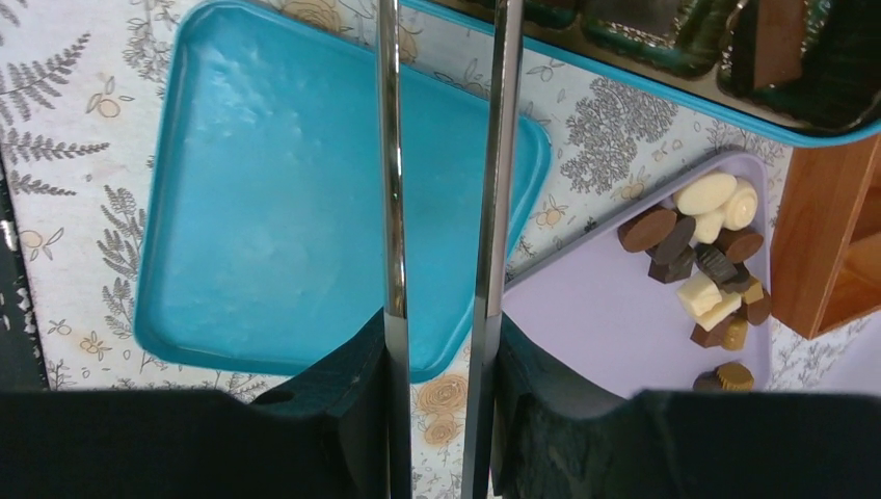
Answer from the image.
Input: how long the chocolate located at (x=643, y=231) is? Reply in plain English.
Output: Somewhere around 0.038 m.
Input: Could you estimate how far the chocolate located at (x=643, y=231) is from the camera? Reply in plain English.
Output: The camera is 0.282 m from the chocolate located at (x=643, y=231).
